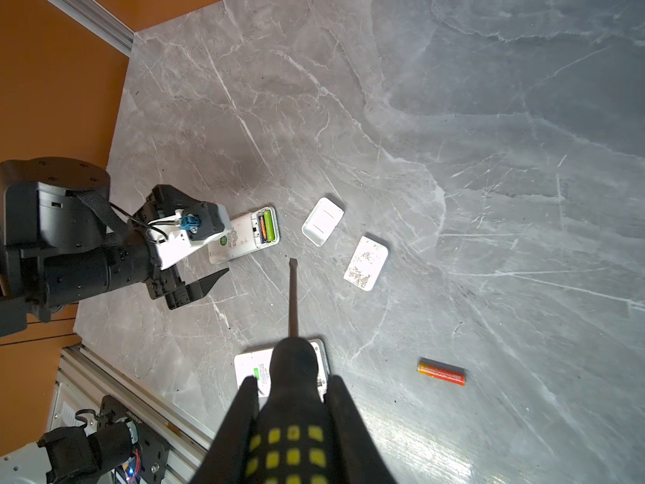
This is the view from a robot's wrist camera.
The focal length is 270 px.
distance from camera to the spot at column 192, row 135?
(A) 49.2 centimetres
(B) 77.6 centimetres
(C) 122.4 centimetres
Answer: (A) 49.2 centimetres
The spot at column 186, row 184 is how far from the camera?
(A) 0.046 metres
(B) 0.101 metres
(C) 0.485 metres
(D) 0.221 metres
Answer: (C) 0.485 metres
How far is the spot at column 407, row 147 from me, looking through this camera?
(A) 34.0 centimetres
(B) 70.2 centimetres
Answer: (A) 34.0 centimetres
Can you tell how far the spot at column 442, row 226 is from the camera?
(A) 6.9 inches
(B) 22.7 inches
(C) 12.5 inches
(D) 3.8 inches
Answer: (C) 12.5 inches
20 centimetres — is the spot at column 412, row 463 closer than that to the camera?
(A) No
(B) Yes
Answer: (A) No
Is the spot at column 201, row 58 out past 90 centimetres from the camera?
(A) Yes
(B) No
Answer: (B) No
